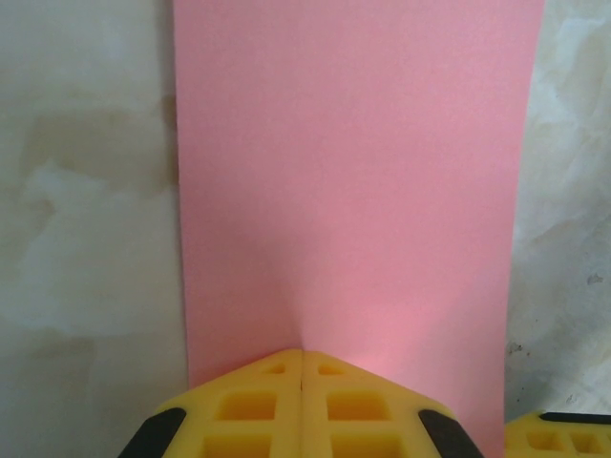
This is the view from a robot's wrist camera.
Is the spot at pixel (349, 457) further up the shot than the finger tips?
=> No.
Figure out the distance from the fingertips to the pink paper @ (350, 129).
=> 5.9 centimetres.
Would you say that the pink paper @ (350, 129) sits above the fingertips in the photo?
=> Yes.
